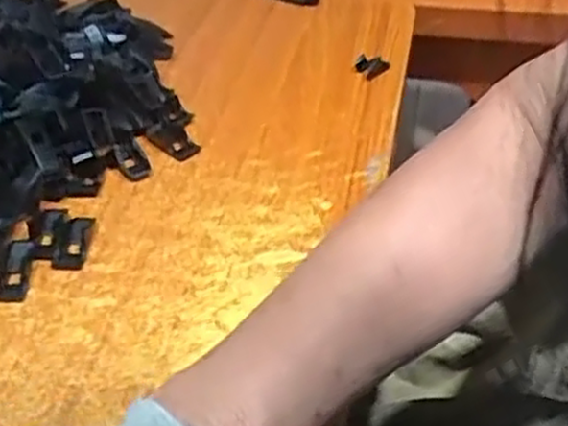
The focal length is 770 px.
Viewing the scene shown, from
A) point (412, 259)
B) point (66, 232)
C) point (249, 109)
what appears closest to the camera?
point (412, 259)

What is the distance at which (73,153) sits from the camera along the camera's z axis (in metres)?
0.50

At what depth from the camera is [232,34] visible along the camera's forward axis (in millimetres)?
693

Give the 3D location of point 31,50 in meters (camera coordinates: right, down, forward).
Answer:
(-0.164, -0.106, 0.505)

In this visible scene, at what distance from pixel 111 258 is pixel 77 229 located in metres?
0.03

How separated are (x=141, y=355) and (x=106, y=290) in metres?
0.05

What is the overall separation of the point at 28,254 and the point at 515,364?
35.3 centimetres

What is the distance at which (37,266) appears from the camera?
439mm

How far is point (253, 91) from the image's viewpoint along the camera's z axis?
60.6 centimetres

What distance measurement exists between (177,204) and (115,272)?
0.221ft

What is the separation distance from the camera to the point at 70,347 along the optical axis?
393 millimetres

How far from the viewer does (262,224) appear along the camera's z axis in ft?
1.53

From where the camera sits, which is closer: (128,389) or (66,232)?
(128,389)

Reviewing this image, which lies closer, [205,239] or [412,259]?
[412,259]

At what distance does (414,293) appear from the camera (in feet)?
1.00

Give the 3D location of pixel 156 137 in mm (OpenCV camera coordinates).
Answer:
(-88, -52, 537)

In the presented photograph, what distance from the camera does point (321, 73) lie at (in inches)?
24.54

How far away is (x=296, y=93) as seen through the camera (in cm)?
60.4

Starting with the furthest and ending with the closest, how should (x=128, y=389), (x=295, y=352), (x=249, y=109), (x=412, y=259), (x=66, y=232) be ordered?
(x=249, y=109), (x=66, y=232), (x=128, y=389), (x=412, y=259), (x=295, y=352)

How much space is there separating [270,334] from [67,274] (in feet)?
0.60

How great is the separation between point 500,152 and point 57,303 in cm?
24.5

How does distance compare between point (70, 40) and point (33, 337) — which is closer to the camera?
point (33, 337)

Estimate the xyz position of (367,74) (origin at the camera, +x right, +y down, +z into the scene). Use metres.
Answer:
(0.066, -0.109, 0.608)
